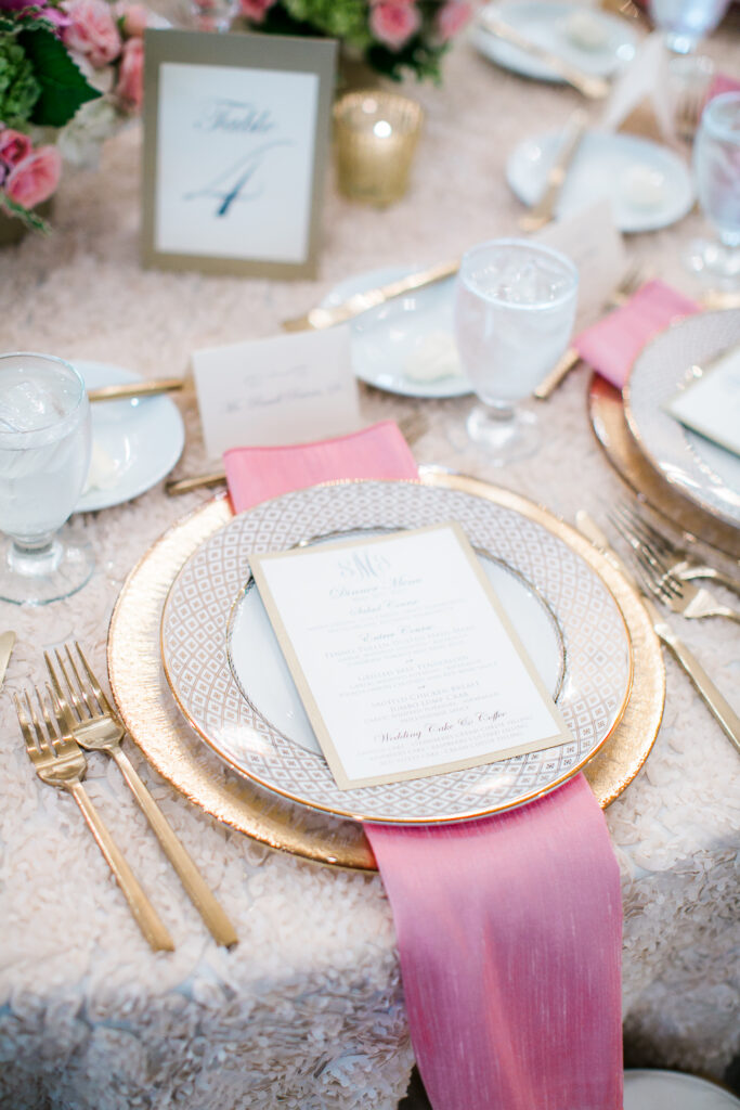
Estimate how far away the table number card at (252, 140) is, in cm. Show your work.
Edges: (239, 33), (239, 277)
Actual size across the line of sight ≈ 25.5 cm
Size in the image = 277 − 33 = 244 px
Focal length ≈ 890 px
Distance from the camera = focal length × actual size ÷ size in the image = 890 × 25.5 ÷ 244 = 93.0 cm
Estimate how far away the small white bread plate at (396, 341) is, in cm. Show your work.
Edges: (323, 303), (454, 303)
Actual size across the line of sight ≈ 13.7 cm
Size in the image = 454 − 323 = 131 px
Distance from the camera = focal length × actual size ÷ size in the image = 890 × 13.7 ÷ 131 = 93.1 cm
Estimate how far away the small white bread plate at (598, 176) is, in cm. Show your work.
Edges: (509, 157), (695, 199)
Actual size across the line of sight ≈ 26.0 cm
Size in the image = √((695 − 509)² + (199 − 157)²) = 191 px
Distance from the camera = focal length × actual size ÷ size in the image = 890 × 26.0 ÷ 191 = 121.2 cm
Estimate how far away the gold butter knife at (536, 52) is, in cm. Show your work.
Edges: (477, 17), (606, 96)
Actual size across the line of sight ≈ 24.6 cm
Size in the image = √((606 − 477)² + (96 − 17)²) = 151 px
Distance from the camera = focal length × actual size ÷ size in the image = 890 × 24.6 ÷ 151 = 145.0 cm
